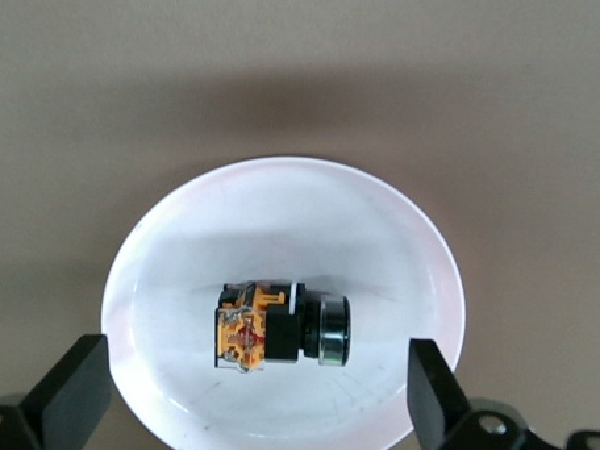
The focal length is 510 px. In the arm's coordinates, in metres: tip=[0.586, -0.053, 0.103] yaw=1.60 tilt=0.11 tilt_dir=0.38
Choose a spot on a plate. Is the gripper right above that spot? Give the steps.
Plate: at (279, 198)
Going straight down, the gripper lands at: (266, 239)
Error right in the picture ≈ 0.008 m
Error up in the picture ≈ 0.023 m
Picture right, in the arm's axes = (cos(yaw), sin(yaw)) = (cos(1.60), sin(1.60)) = (-0.029, 1.000)
Picture up, in the arm's axes = (-sin(yaw), cos(yaw)) = (-1.000, -0.029)
Move = error right × picture right + error up × picture up = 0.008 × (-0.029, 1.000) + 0.023 × (-1.000, -0.029) = (-0.023, 0.007) m
New position = tip + move = (0.586, -0.053) + (-0.023, 0.007) = (0.563, -0.046) m
Distance to move = √((-0.023)² + 0.007²) = 0.024 m
Lined up (within 0.02 m)? 0.024 ≥ 0.02, so no
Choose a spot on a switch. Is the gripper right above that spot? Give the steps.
Switch: at (274, 326)
Going straight down, the gripper lands at: (266, 239)
Error right in the picture ≈ 0.003 m
Error up in the picture ≈ -0.035 m
Picture right, in the arm's axes = (cos(yaw), sin(yaw)) = (cos(1.60), sin(1.60)) = (-0.029, 1.000)
Picture up, in the arm's axes = (-sin(yaw), cos(yaw)) = (-1.000, -0.029)
Move = error right × picture right + error up × picture up = 0.003 × (-0.029, 1.000) + (-0.035) × (-1.000, -0.029) = (0.035, 0.004) m
New position = tip + move = (0.586, -0.053) + (0.035, 0.004) = (0.621, -0.049) m
Distance to move = √(0.035² + 0.004²) = 0.035 m
Lined up (within 0.02 m)? 0.035 ≥ 0.02, so no
